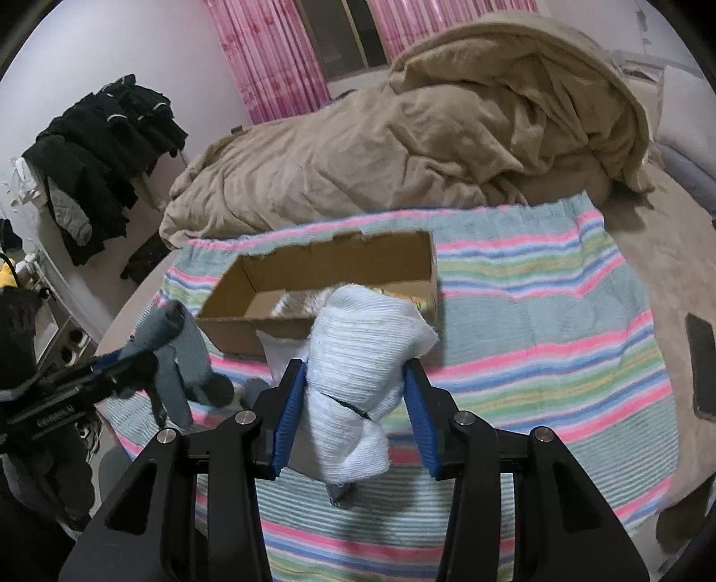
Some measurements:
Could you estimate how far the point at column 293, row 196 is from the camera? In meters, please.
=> 0.503
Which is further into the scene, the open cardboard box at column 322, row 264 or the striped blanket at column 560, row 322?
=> open cardboard box
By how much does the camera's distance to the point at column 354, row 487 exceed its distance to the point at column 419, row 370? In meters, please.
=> 0.078
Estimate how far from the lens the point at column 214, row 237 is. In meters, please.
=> 0.644
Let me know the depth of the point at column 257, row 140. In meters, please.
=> 0.706
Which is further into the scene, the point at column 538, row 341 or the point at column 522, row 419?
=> point at column 538, row 341
